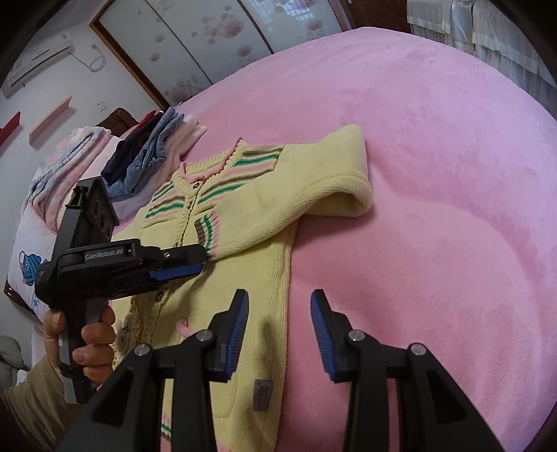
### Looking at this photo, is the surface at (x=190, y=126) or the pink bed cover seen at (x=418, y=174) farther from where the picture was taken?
surface at (x=190, y=126)

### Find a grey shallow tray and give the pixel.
not in frame

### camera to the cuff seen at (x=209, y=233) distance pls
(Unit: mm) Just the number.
226

